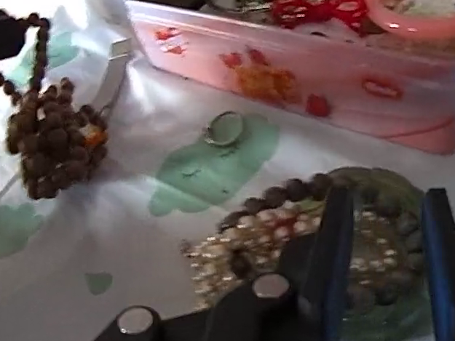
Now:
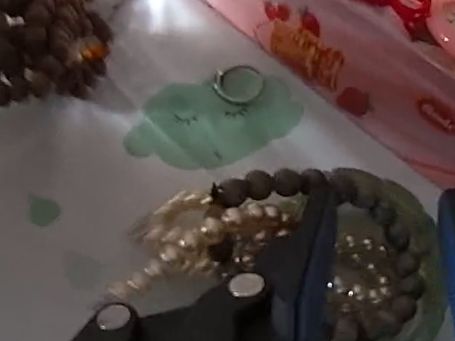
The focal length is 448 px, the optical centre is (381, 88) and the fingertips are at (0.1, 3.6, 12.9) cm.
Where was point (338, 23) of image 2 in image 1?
[282, 48]
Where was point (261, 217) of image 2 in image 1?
[271, 219]
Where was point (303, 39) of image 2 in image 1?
[258, 73]
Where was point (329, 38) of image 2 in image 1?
[277, 63]
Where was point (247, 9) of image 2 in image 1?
[212, 68]
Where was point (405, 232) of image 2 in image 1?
[395, 202]
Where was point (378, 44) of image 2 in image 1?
[323, 52]
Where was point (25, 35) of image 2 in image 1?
[49, 139]
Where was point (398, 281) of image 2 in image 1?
[402, 240]
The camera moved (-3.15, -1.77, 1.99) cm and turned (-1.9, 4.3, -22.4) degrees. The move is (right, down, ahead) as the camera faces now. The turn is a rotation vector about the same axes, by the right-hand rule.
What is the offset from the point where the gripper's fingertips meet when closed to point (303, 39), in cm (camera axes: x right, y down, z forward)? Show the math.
Match in image 1: (258, 73)
Lens distortion: small
With the camera's turn undone = (258, 73) rotated by (1.9, -4.3, 22.4) degrees = (240, 4)
Parallax in x = 240 - 303 = -63 px
Pixels from centre = 240 - 381 = -141 px
Depth = (focal length · move right - pixels from centre · move ahead) / parallax = (448 · (-3.15) - (-141) · 1.99) / (-63) = (-1411.2 - (-280.59)) / (-63) = -1130.61 / (-63) = 17.9 cm
Right of the camera = (x - centre x) · depth / focal length = (303 - 381) · 17.9 / 448 = -3.1 cm
Down from the camera = (y - centre y) · depth / focal length = (39 - 88) · 17.9 / 448 = -2.0 cm
Offset = (right, down, depth) - fingertips = (-3.1, -2.0, 17.9) - (0.1, 3.6, 12.9) = (-3.2, -5.6, 5.0) cm
If I closed now, would that point be between the fingertips? no
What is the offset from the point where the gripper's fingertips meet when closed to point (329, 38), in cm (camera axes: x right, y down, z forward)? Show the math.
Match in image 1: (277, 63)
Lens distortion: small
With the camera's turn undone = (277, 63) rotated by (1.9, -4.3, 22.4) degrees = (262, 3)
Parallax in x = 262 - 329 = -67 px
Pixels from centre = 262 - 381 = -119 px
Depth = (focal length · move right - pixels from centre · move ahead) / parallax = (448 · (-3.15) - (-119) · 1.99) / (-67) = (-1411.2 - (-236.81)) / (-67) = -1174.39 / (-67) = 17.5 cm
Right of the camera = (x - centre x) · depth / focal length = (329 - 381) · 17.5 / 448 = -2.0 cm
Down from the camera = (y - centre y) · depth / focal length = (38 - 88) · 17.5 / 448 = -2.0 cm
Offset = (right, down, depth) - fingertips = (-2.0, -2.0, 17.5) - (0.1, 3.6, 12.9) = (-2.1, -5.6, 4.6) cm
If I closed now, would that point be between the fingertips? no
